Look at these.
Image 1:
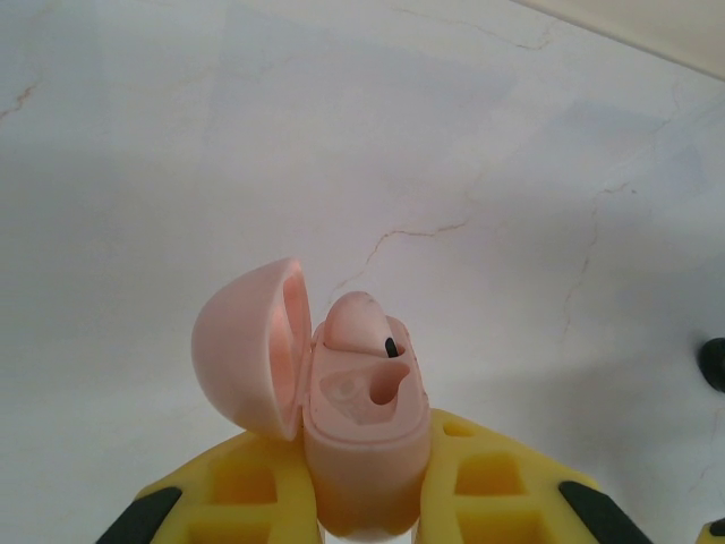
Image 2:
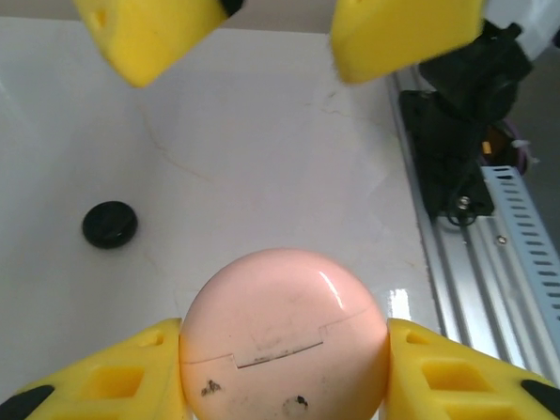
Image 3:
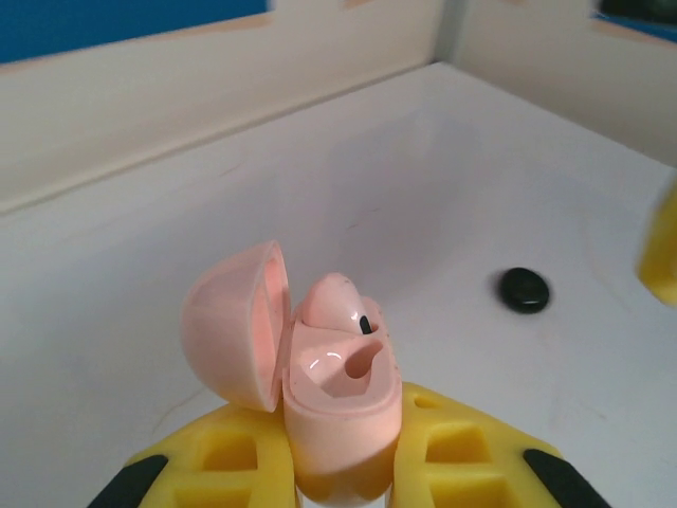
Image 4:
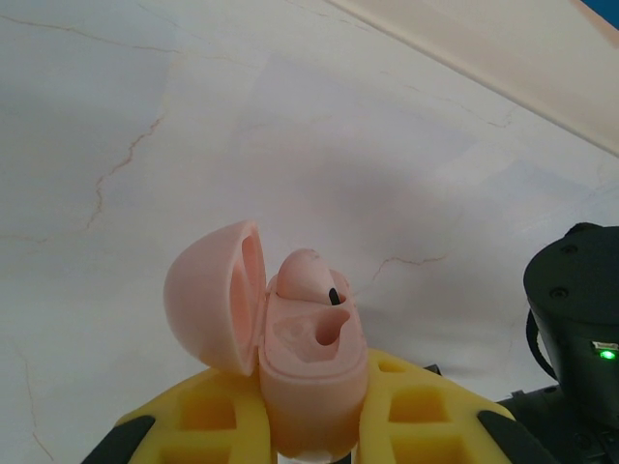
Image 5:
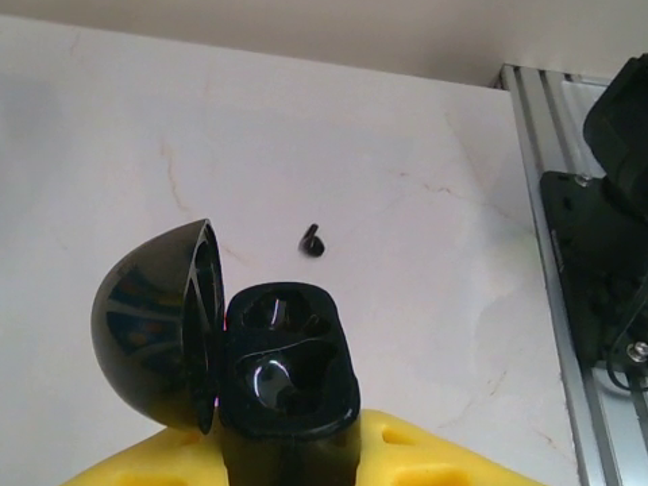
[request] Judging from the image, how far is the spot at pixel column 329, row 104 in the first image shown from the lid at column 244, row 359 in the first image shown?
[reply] Approximately 27.9 cm.
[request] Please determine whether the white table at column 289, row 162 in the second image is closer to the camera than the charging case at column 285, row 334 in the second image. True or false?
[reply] false
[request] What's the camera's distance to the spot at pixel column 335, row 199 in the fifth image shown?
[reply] Looks like 44.8 cm.
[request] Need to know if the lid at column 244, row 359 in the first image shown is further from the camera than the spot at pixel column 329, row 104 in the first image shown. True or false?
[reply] false
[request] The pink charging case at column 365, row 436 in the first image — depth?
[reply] The camera is 6.3 cm from the pink charging case at column 365, row 436 in the first image.
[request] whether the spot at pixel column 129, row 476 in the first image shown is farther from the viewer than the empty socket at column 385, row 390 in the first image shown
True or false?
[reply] true
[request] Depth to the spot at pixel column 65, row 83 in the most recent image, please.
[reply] Its depth is about 52.9 cm.
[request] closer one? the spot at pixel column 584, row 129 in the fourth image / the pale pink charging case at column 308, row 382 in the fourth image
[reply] The pale pink charging case at column 308, row 382 in the fourth image is in front.
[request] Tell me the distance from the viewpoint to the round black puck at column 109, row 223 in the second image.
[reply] 34.0 cm or so.
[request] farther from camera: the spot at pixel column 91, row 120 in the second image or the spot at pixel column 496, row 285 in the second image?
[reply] The spot at pixel column 91, row 120 in the second image sits farther back.
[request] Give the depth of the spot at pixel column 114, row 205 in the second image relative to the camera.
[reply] Close to 35.2 cm.
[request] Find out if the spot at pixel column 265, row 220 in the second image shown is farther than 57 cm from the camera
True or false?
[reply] false
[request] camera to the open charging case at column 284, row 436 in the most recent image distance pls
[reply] Maybe 6.8 cm.
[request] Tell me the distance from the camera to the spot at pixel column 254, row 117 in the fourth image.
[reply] Around 31.2 cm.
